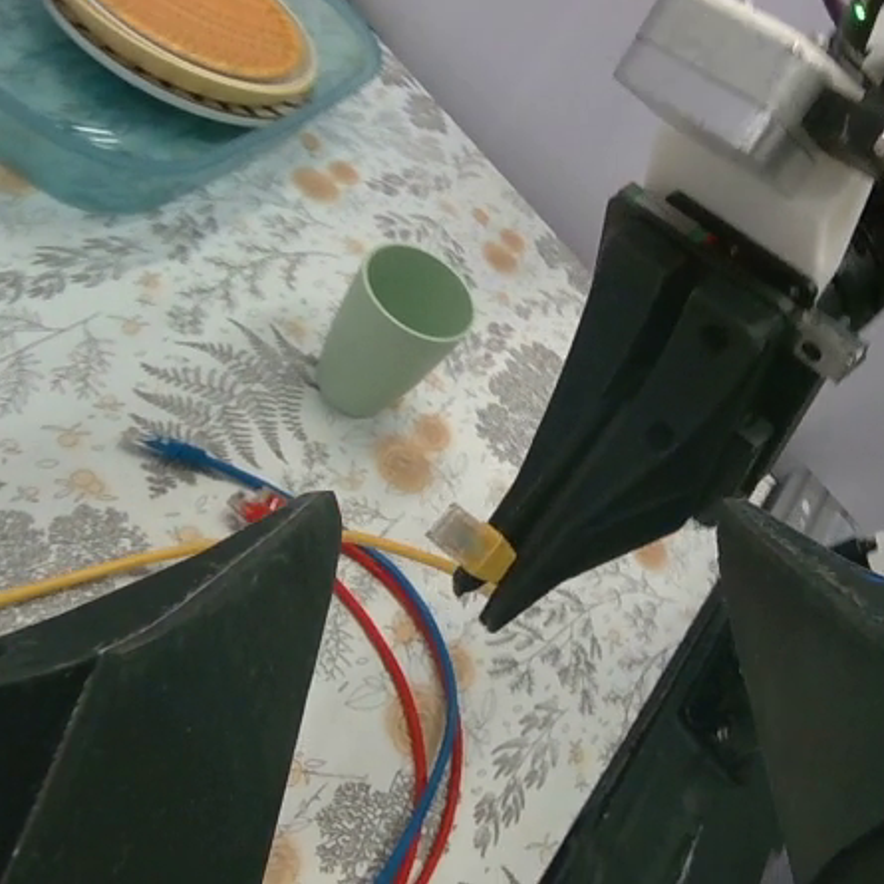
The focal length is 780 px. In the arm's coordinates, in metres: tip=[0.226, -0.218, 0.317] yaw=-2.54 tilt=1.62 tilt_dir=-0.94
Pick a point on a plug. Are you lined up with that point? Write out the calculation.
Plug: at (459, 535)
Where the gripper would land if it went straight down: (135, 854)
Error right in the picture ≈ 0.014 m
Error up in the picture ≈ 0.031 m
Picture right, in the arm's axes = (cos(yaw), sin(yaw)) = (cos(-2.54), sin(-2.54)) = (-0.824, -0.566)
Picture up, in the arm's axes = (-sin(yaw), cos(yaw)) = (0.566, -0.824)
Move = error right * picture right + error up * picture up = 0.014 * (-0.824, -0.566) + 0.031 * (0.566, -0.824) = (0.006, -0.033) m
Target = tip + move = (0.226, -0.218) + (0.006, -0.033) = (0.232, -0.251) m
Length of the move = sqrt(0.006^2 + (-0.033)^2) = 0.034 m
Lined up (within 0.02 m)? 0.034 >= 0.02, so no
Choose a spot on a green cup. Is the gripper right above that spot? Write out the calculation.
Green cup: at (390, 326)
Where the gripper would land if it went straight down: (135, 854)
Error right in the picture ≈ 0.029 m
Error up in the picture ≈ 0.258 m
Picture right, in the arm's axes = (cos(yaw), sin(yaw)) = (cos(-2.54), sin(-2.54)) = (-0.824, -0.566)
Picture up, in the arm's axes = (-sin(yaw), cos(yaw)) = (0.566, -0.824)
Move = error right * picture right + error up * picture up = 0.029 * (-0.824, -0.566) + 0.258 * (0.566, -0.824) = (0.122, -0.229) m
Target = tip + move = (0.226, -0.218) + (0.122, -0.229) = (0.348, -0.447) m
Length of the move = sqrt(0.122^2 + (-0.229)^2) = 0.259 m
Lined up (within 0.02 m)? 0.259 >= 0.02, so no
